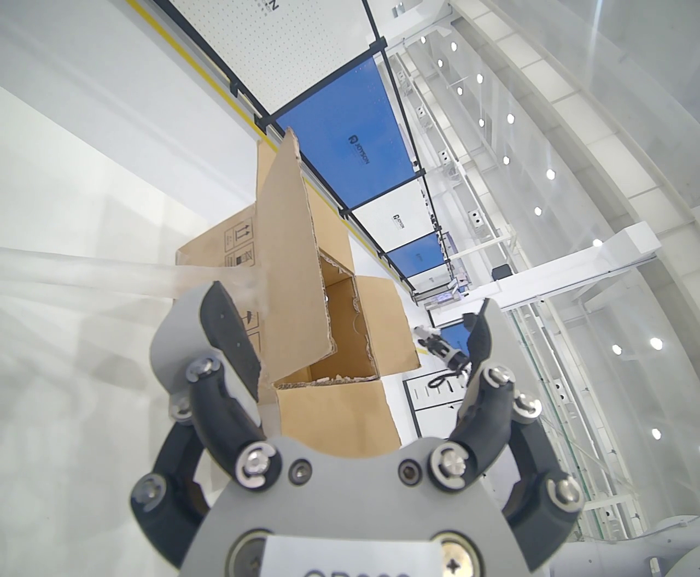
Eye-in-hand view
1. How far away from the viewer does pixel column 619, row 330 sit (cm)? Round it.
~516 cm
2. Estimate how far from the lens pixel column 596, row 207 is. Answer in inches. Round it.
~188 in
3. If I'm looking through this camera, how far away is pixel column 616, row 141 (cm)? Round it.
~435 cm
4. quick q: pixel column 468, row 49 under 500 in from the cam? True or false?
True
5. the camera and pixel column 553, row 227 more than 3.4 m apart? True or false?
True
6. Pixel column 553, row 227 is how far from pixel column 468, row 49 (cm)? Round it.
~484 cm
